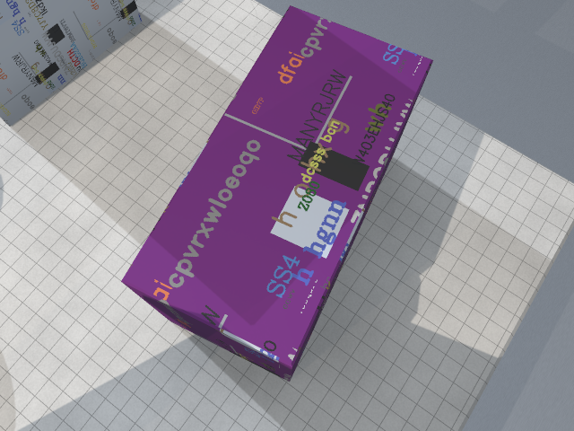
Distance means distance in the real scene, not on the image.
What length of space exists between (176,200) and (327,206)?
1.97 inches

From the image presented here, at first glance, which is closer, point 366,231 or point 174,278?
point 174,278

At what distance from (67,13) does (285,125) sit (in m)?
0.143

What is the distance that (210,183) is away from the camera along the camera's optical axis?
171 mm

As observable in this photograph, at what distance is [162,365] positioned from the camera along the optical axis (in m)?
0.225

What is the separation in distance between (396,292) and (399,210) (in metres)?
0.041

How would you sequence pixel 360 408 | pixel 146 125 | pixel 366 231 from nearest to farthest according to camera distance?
pixel 360 408, pixel 366 231, pixel 146 125

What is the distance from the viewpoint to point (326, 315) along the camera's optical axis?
9.17 inches

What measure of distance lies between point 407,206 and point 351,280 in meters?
0.047

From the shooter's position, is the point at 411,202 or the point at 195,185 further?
the point at 411,202

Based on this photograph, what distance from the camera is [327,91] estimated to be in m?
0.185

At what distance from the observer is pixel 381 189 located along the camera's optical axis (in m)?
0.256

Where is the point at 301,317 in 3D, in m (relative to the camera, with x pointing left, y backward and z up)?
(-0.004, -0.155, -0.031)

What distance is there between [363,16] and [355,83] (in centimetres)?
137.7

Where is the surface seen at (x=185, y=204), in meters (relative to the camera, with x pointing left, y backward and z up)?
(0.034, -0.168, 0.004)

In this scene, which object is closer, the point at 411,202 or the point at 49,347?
the point at 49,347

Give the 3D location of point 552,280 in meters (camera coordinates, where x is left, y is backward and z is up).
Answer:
(-0.609, -1.176, -0.150)

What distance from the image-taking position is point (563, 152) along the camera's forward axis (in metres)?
1.296

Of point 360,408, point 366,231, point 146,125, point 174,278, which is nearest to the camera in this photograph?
point 174,278

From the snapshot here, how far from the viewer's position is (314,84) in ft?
0.609

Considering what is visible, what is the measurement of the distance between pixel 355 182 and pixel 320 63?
5.0cm

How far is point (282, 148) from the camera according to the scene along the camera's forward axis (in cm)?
17.6

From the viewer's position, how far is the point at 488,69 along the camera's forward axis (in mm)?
1386
